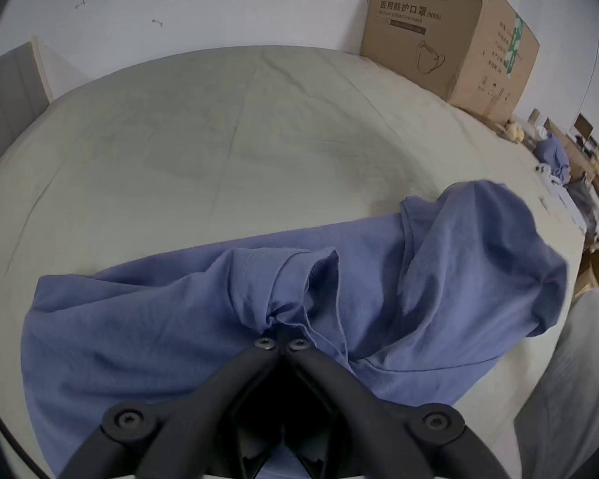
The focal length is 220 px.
pixel (264, 355) distance from lens ... 0.080 m
more distant of pixel (169, 110) / pixel (318, 213) ... pixel (169, 110)
measured distance pixel (303, 210) to pixel (294, 111) ... 0.201 m
